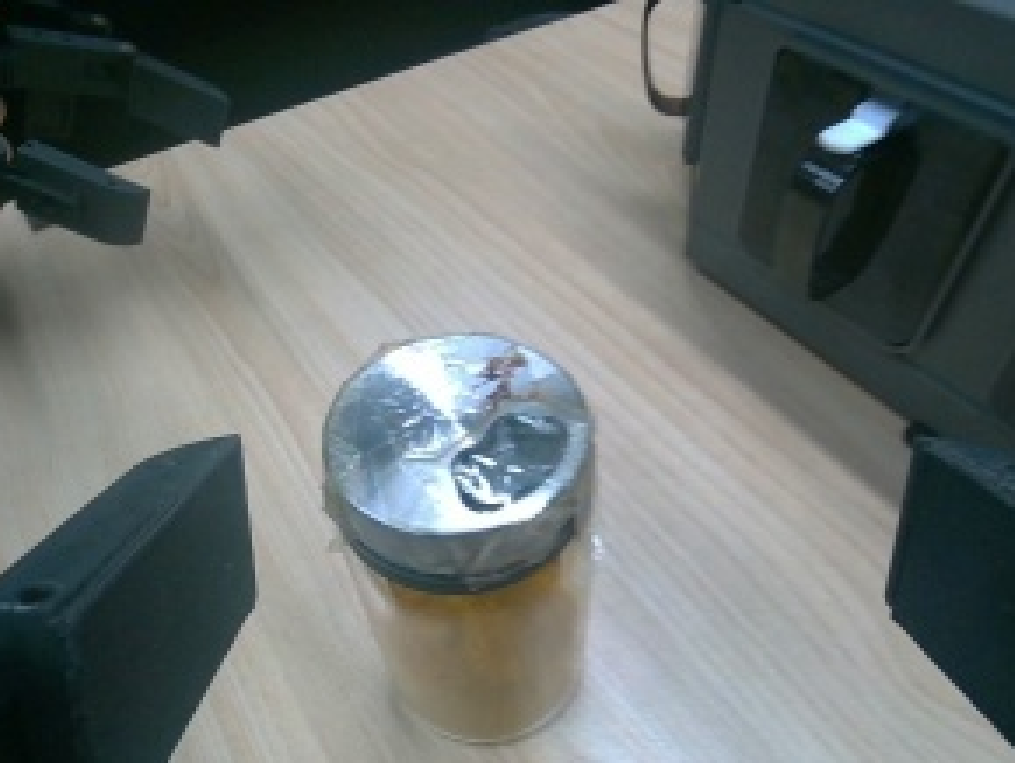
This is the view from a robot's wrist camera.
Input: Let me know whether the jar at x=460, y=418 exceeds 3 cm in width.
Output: yes
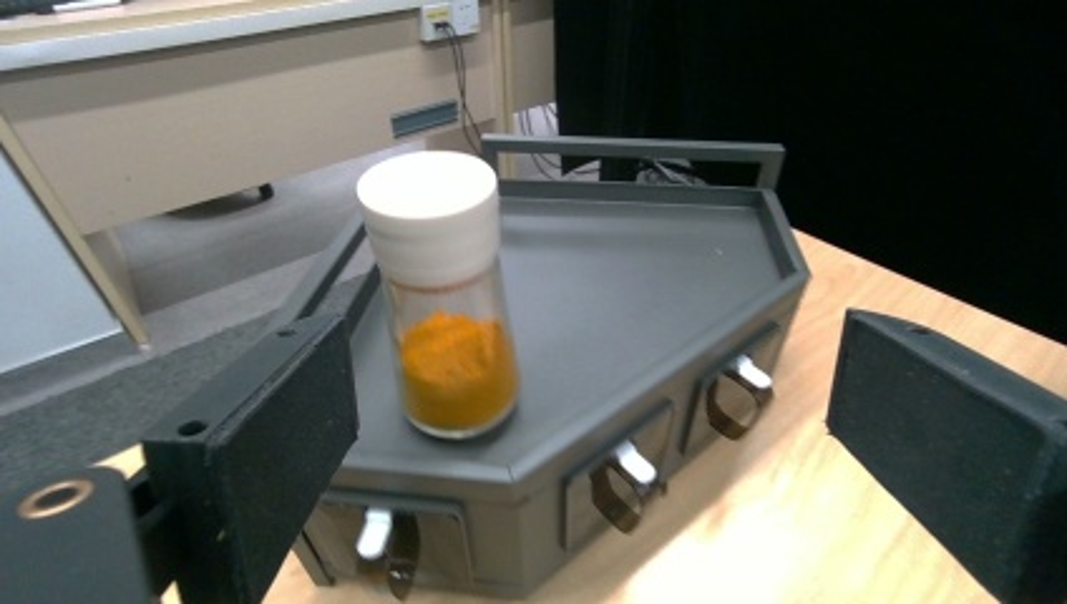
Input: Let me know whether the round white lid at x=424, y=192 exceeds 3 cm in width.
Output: yes
